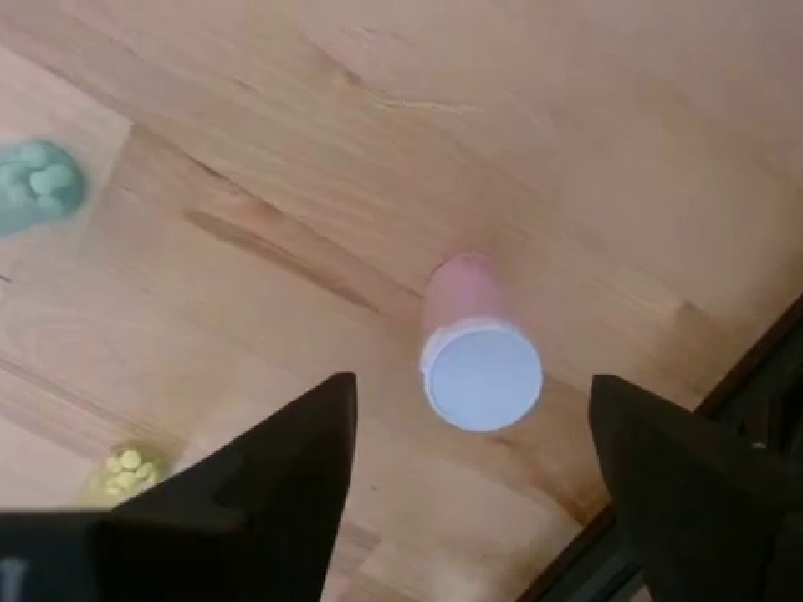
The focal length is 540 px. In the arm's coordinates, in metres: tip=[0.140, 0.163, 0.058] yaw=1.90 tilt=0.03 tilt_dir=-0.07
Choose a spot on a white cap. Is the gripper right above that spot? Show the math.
White cap: at (482, 367)
Where the gripper would land: (476, 362)
Error right in the image ≈ 0.002 m
Error up in the image ≈ -0.001 m
Image right, in the arm's axes = (cos(yaw), sin(yaw)) = (cos(1.90), sin(1.90)) = (-0.323, 0.946)
Image up, in the arm's axes = (-sin(yaw), cos(yaw)) = (-0.946, -0.323)
Move = error right × image right + error up × image up = 0.002 × (-0.323, 0.946) + (-0.001) × (-0.946, -0.323) = (0.000, 0.002) m
Target = tip + move = (0.140, 0.163) + (0.000, 0.002) = (0.140, 0.165) m
Distance to move = √(0.000² + 0.002²) = 0.002 m
Lined up (within 0.02 m)? 0.002 < 0.02, so yes
